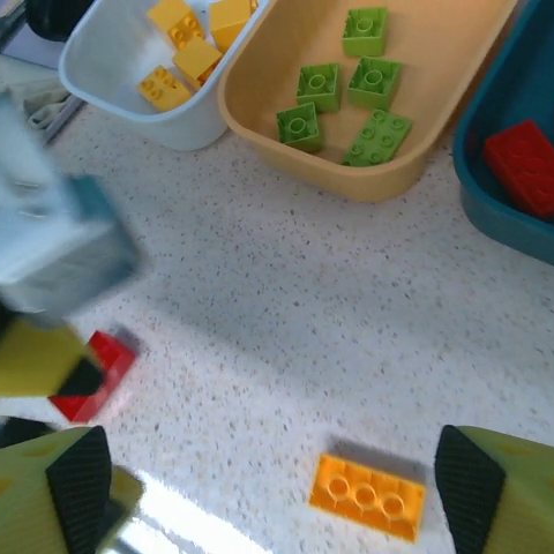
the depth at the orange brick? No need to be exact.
262 mm.

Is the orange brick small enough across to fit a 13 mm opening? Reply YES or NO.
NO.

